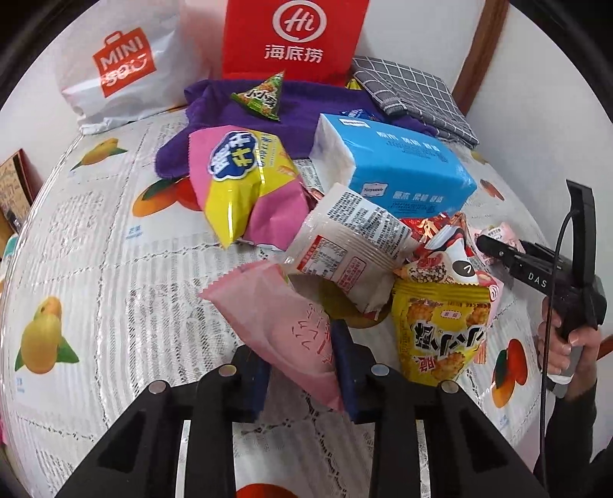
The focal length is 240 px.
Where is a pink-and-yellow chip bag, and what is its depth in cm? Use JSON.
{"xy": [245, 183], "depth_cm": 12.7}
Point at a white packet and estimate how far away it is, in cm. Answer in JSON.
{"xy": [353, 244], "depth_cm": 13.1}
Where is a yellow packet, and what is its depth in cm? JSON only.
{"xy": [444, 333], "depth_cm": 9.5}
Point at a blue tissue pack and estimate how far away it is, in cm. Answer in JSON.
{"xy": [398, 161], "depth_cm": 15.7}
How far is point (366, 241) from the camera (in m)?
0.13
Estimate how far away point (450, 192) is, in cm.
18.6
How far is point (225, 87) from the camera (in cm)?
27.7
